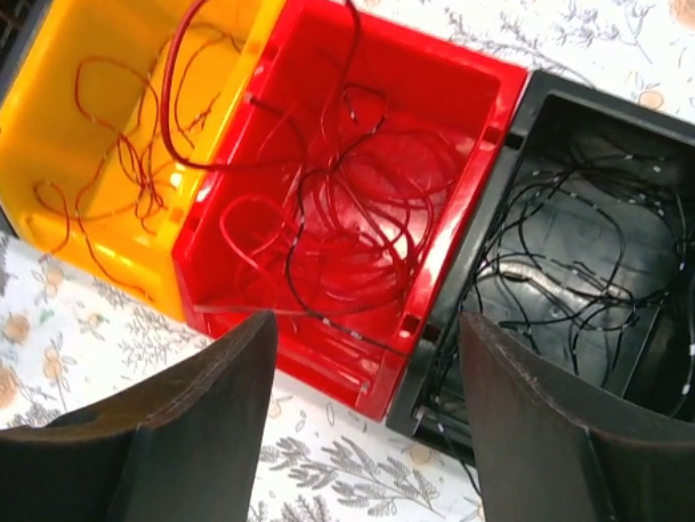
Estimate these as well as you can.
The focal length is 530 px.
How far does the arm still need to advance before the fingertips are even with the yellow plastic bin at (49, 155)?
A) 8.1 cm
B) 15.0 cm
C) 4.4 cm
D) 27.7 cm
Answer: B
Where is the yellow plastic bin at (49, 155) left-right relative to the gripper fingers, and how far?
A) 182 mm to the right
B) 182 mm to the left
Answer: B
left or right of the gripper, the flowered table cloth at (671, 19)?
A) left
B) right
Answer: B
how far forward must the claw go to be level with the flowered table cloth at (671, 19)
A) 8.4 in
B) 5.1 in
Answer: A
